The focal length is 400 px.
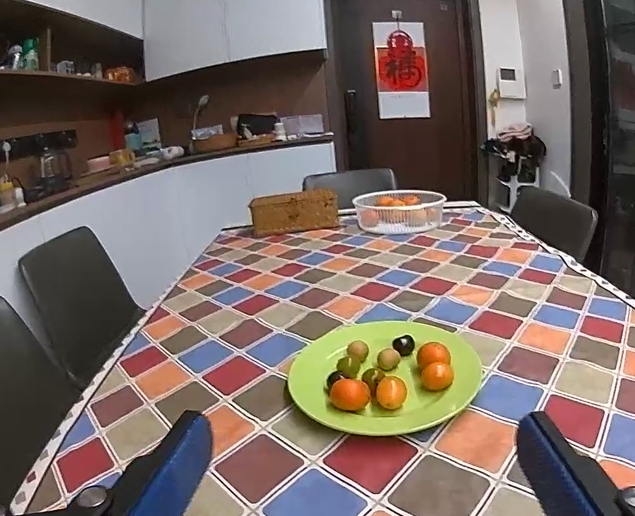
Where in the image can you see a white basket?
(369, 221)

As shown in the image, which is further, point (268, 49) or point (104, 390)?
point (268, 49)

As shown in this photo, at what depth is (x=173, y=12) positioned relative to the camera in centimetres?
184.0

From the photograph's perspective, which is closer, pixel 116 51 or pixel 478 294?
pixel 478 294

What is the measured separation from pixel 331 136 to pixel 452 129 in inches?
35.29

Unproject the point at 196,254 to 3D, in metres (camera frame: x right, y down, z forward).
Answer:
(-0.706, -0.031, 2.266)

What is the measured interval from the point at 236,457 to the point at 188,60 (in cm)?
213.1

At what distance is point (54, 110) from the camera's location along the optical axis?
156.1 centimetres

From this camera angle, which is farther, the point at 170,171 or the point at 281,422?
the point at 170,171

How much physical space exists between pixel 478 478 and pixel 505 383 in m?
0.147

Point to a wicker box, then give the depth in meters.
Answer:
[294,212], 1.149 meters

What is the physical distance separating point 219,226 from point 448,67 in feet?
5.840

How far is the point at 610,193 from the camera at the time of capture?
5.420ft

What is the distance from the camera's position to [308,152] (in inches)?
83.66

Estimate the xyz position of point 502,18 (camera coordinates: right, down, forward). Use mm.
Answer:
(1123, -1607, 2064)

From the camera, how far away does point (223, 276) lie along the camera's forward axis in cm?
87.7

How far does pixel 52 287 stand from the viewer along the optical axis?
3.103 ft

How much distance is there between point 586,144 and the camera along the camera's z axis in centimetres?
168.0

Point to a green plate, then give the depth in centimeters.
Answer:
[463,387], 38.5 centimeters

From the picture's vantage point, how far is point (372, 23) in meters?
2.293
